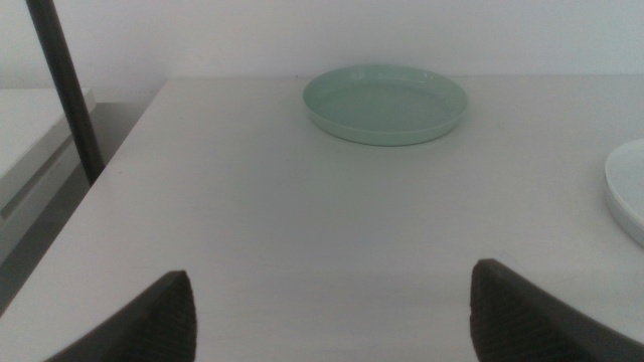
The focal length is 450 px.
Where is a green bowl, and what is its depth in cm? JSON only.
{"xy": [378, 105], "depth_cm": 54.6}
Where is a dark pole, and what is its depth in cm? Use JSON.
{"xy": [88, 159], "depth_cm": 43.4}
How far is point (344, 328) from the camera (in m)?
0.28
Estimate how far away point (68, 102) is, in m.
0.40
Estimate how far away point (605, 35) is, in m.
0.58
